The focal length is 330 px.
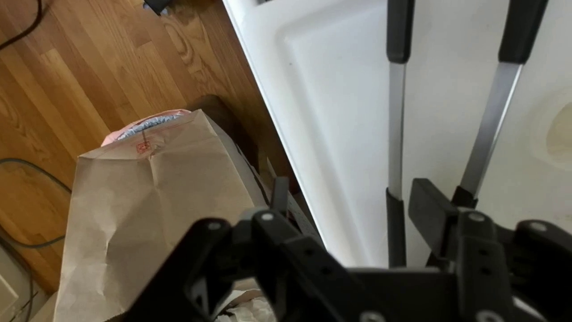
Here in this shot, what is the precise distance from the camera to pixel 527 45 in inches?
6.52

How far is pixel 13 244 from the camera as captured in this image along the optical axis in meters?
1.296

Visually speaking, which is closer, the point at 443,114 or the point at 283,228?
the point at 283,228

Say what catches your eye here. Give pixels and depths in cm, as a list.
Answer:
- paper bag (170,201): 41.2 cm

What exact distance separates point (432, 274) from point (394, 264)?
0.125 m

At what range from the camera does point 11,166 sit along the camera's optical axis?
48.14 inches

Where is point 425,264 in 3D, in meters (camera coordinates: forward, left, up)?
(0.236, -0.099, -0.074)

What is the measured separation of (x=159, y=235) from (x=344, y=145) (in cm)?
26.5

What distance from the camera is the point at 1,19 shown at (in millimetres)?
1050

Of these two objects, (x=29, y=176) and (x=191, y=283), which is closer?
(x=191, y=283)

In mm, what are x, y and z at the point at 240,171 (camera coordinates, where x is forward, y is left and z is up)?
(492, 71, -15)

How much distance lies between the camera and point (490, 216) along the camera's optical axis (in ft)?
0.734

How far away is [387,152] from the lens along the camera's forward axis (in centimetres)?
20.2

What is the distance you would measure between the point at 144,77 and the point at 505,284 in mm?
1233

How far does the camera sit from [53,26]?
41.91 inches

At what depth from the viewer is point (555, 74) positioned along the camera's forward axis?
188mm

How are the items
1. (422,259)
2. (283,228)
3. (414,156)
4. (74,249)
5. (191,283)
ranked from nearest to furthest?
(191,283) < (283,228) < (414,156) < (422,259) < (74,249)

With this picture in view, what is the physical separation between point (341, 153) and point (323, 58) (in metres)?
0.057
